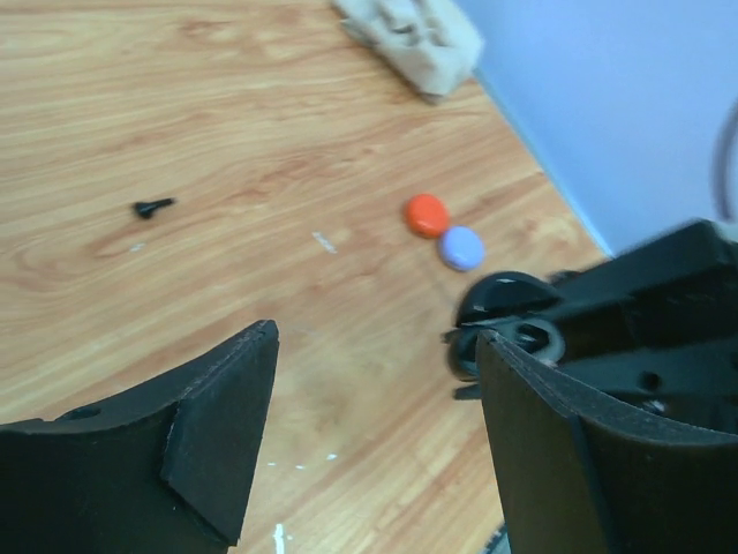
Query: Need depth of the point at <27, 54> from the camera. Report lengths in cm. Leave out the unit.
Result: 36.1
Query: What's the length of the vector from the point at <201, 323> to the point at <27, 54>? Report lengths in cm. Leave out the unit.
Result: 26.4
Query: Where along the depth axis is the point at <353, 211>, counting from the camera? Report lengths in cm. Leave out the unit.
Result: 45.1
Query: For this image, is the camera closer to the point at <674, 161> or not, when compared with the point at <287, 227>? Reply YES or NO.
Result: NO
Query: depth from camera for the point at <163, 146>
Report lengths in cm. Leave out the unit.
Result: 38.5
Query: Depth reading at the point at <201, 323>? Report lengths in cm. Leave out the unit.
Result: 34.0
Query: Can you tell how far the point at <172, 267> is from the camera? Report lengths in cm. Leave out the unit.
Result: 34.7
